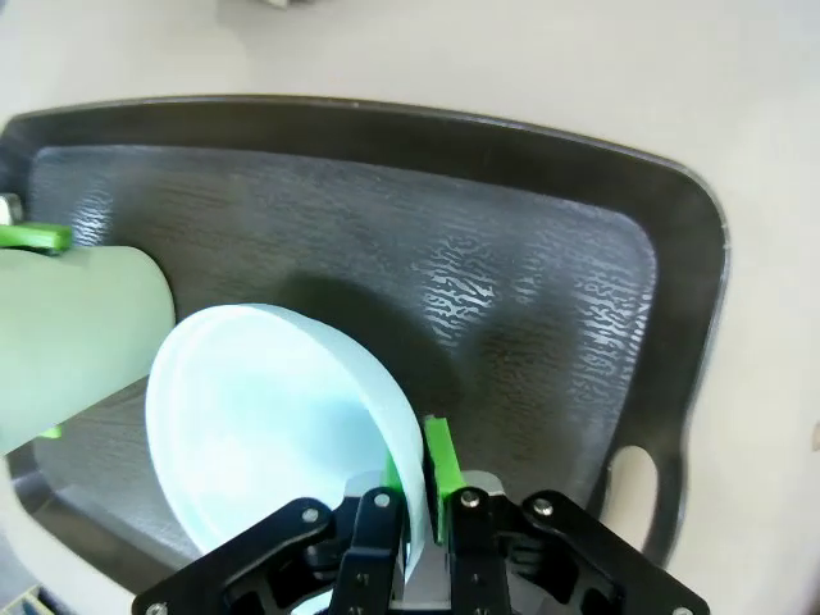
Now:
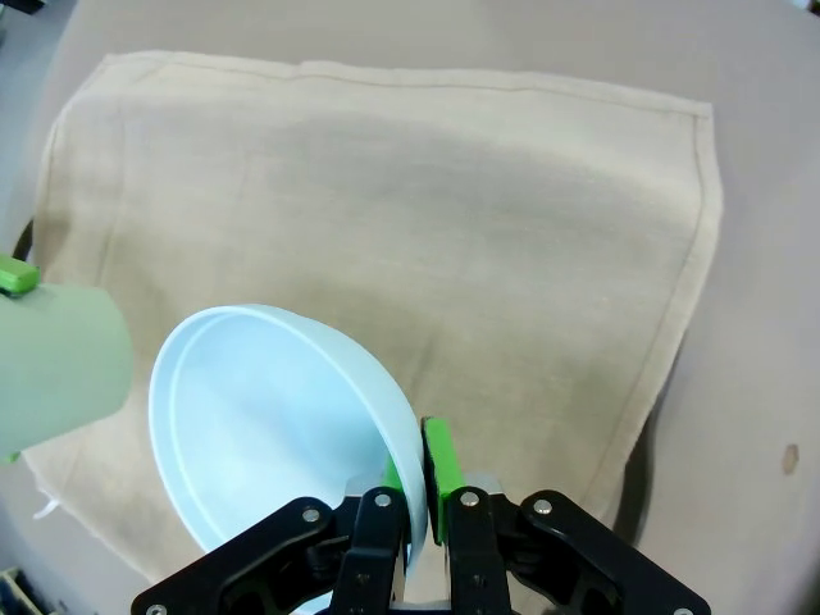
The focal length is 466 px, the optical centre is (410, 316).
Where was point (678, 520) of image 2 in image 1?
[709, 510]
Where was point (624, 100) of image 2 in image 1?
[627, 55]
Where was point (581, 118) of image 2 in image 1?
[579, 79]
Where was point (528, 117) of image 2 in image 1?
[517, 82]
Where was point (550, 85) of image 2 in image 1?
[539, 42]
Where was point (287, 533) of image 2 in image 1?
on the gripper
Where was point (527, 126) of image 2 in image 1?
[517, 93]
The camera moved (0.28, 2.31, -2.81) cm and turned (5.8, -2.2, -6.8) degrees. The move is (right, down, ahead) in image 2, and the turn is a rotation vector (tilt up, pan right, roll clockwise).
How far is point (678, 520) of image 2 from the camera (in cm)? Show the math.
Match in image 1: (709, 510)
Lens distortion: too large to triangulate
Depth by eye ≈ 18.1 cm
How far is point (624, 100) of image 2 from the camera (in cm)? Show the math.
Match in image 1: (627, 55)
Lens distortion: too large to triangulate
Depth by eye ≈ 18.0 cm
